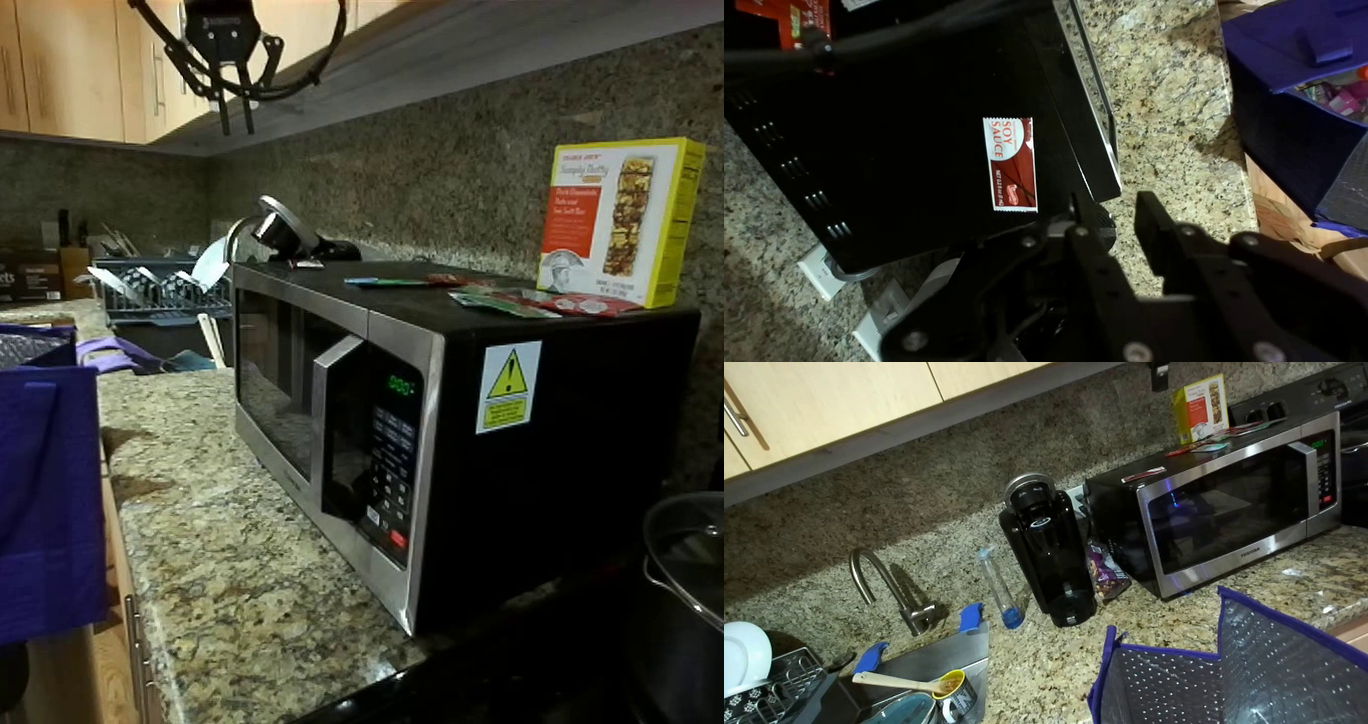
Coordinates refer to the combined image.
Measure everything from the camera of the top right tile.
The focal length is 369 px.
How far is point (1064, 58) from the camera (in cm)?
29.5
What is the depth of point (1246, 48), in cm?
54.9
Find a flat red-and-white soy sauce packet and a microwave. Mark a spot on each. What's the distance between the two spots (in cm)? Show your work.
Flat red-and-white soy sauce packet: at (1014, 178), depth: about 34.7 cm
Microwave: at (925, 115), depth: about 33.1 cm
Offset in the image plane: about 9.6 cm
Depth offset = 34.7 - 33.1 = 1.6 cm
Total distance = sqrt(offset in the image plane^2 + depth offset^2) = sqrt(9.6^2 + 1.6^2) = 9.7 cm
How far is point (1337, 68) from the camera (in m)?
0.397
